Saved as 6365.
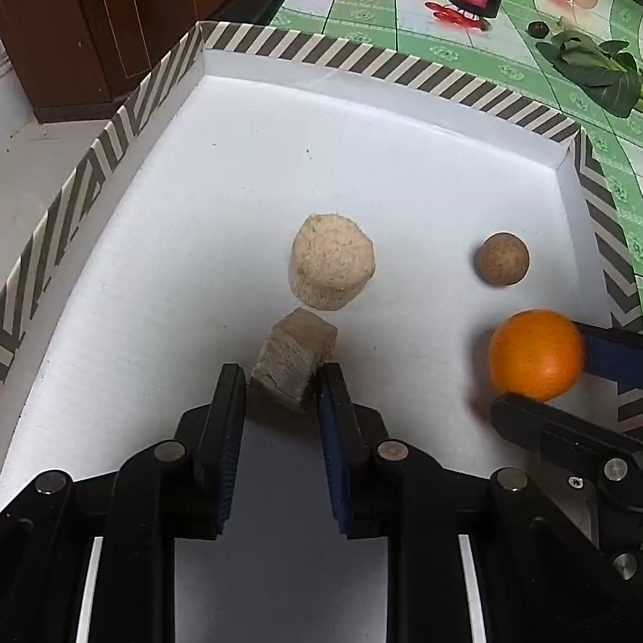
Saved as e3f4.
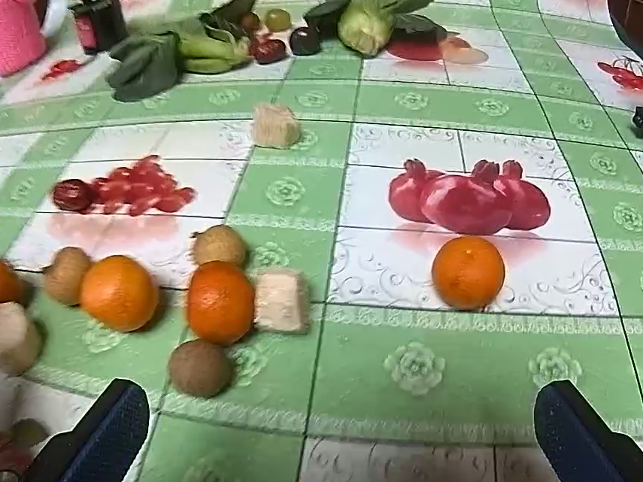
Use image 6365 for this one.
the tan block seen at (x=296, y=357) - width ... 1.7cm
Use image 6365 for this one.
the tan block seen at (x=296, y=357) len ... 2.7cm
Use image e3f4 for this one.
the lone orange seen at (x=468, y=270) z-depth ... 17.8cm
